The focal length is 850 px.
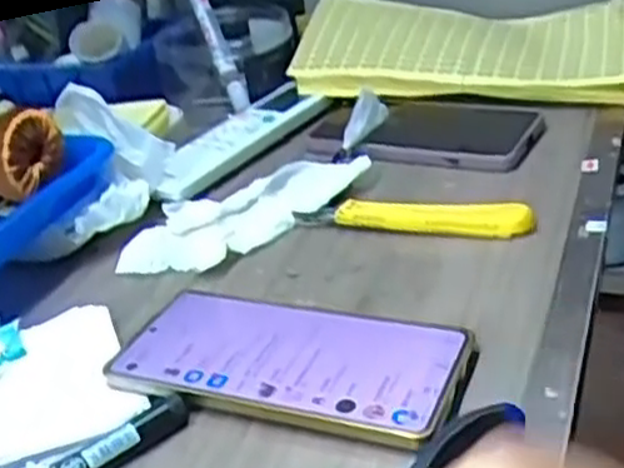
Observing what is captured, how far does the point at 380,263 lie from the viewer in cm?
47.6

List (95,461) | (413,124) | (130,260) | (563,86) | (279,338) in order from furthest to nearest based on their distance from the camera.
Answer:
(413,124)
(563,86)
(130,260)
(279,338)
(95,461)

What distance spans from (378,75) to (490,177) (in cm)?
15.8

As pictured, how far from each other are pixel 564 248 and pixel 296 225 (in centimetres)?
15.7

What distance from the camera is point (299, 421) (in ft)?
1.19

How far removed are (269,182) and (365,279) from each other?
123mm

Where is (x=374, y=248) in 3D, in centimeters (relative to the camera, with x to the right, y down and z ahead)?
(3.6, 0.8, 49.1)

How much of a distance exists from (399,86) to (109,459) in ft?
1.26

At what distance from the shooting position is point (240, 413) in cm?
37.5

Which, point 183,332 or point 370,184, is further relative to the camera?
point 370,184

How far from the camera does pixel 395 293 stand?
44.9 cm

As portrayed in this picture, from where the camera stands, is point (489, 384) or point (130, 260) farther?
point (130, 260)

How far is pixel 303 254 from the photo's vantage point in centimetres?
49.5

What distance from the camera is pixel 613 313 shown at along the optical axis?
4.810 feet

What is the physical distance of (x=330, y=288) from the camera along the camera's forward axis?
46.3cm

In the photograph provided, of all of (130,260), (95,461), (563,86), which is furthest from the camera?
(563,86)

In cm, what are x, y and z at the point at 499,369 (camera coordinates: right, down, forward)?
(9.0, 6.5, 41.1)

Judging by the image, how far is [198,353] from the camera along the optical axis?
0.41m

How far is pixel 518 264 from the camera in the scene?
1.534ft

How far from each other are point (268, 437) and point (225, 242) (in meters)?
0.16

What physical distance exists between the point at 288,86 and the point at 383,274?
271 mm

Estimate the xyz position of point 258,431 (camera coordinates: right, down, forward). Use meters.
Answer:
(-0.024, 0.087, 0.373)
